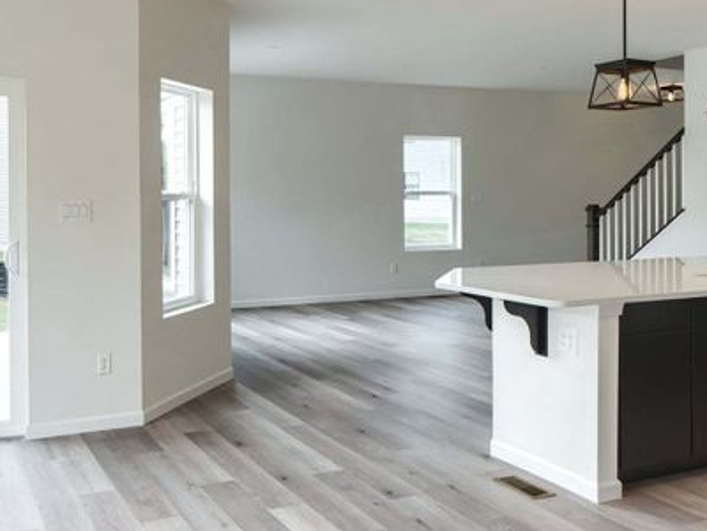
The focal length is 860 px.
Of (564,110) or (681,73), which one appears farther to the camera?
(564,110)

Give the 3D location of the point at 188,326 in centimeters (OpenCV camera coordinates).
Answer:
(-115, 42, 590)

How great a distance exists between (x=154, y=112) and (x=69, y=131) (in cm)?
61

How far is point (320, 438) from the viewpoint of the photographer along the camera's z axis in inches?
193

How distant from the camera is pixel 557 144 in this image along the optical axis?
1273cm

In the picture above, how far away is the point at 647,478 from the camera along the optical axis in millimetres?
4229

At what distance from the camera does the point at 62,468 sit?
13.9ft

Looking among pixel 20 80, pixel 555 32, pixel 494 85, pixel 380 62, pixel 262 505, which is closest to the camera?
pixel 262 505

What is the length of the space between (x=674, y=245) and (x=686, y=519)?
623 cm

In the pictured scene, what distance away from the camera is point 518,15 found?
7.20 m

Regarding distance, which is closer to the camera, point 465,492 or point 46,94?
point 465,492

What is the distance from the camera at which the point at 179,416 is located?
5364 millimetres

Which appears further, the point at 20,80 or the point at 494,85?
the point at 494,85

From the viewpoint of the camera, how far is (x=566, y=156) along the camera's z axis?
42.0 ft

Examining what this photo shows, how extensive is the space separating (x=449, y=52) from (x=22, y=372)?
5.74m

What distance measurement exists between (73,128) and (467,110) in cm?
784

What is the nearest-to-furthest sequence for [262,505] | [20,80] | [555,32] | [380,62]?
[262,505] < [20,80] < [555,32] < [380,62]

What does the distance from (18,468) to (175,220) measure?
2455 mm

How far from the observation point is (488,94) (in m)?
12.1

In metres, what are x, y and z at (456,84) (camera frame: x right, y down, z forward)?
(1.29, -2.31, 11.47)

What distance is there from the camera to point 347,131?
11069 millimetres

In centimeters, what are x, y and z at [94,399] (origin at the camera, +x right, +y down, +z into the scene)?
(-154, 79, 498)

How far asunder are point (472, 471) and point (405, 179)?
25.2 ft
